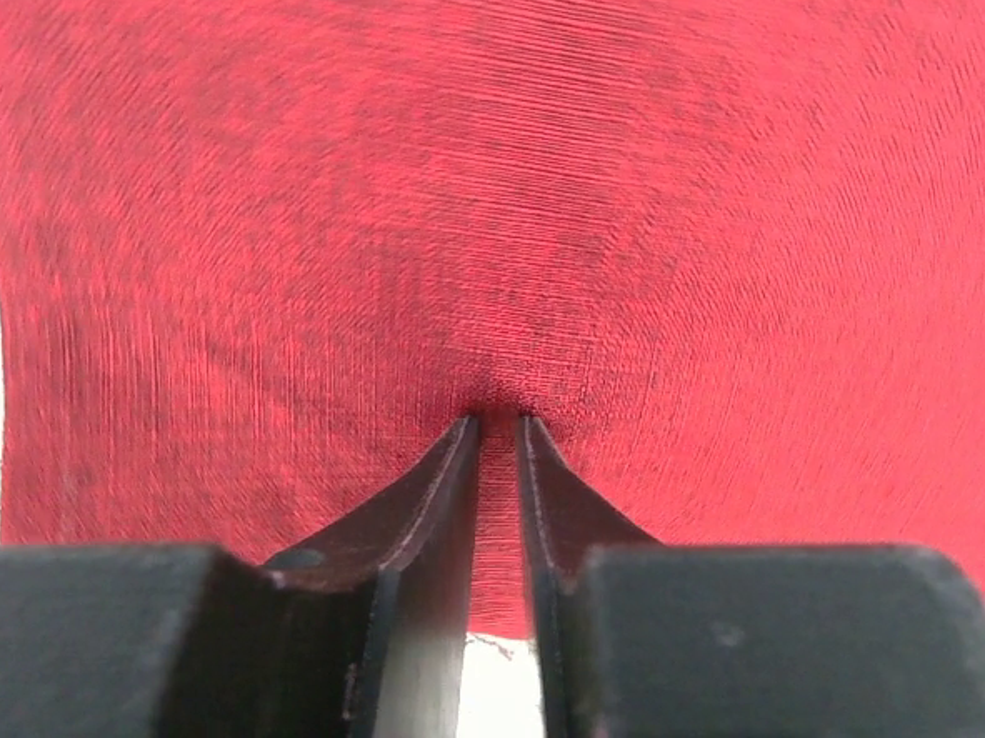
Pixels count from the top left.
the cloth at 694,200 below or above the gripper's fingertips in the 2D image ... above
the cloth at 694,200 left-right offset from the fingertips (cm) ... 4.1 right
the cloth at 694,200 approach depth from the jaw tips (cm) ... 2.4
